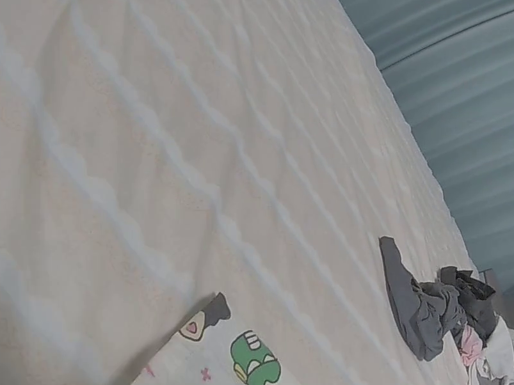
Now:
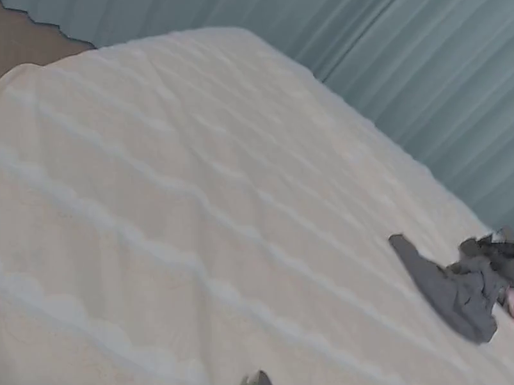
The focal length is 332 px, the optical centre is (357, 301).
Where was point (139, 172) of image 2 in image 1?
[195, 99]
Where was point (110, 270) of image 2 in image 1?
[146, 174]
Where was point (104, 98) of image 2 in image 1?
[187, 17]
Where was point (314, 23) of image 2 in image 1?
[397, 15]
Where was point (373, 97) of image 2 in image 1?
[417, 105]
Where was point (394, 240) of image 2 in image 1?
[384, 242]
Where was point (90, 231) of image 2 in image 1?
[140, 134]
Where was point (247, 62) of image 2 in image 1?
[321, 29]
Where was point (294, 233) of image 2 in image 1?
[302, 202]
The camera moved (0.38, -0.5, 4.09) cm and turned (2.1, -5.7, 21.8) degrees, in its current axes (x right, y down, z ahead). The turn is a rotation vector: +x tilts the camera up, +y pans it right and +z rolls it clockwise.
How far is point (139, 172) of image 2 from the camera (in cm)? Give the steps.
Match in image 1: (195, 99)
Lens distortion: too large to triangulate
Depth: about 23.4 cm
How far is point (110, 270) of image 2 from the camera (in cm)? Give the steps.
Match in image 1: (146, 174)
Lens distortion: too large to triangulate
Depth: about 17.4 cm
